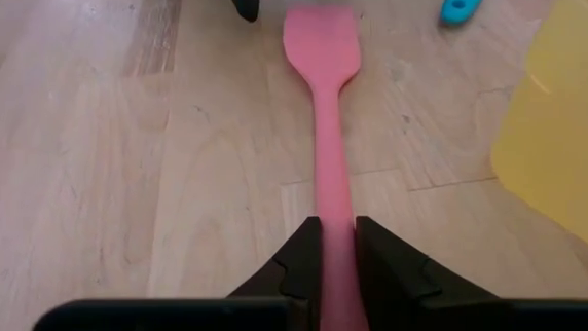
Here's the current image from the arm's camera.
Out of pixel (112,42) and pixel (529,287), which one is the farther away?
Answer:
Pixel (112,42).
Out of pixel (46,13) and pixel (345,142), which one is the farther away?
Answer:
Pixel (46,13).
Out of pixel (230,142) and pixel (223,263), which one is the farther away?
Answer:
Pixel (230,142).
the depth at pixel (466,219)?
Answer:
11.4 cm.
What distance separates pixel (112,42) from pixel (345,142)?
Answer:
14.7 cm.
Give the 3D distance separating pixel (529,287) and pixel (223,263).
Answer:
9.8 cm.
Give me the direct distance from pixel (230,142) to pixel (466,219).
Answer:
9.8 cm.
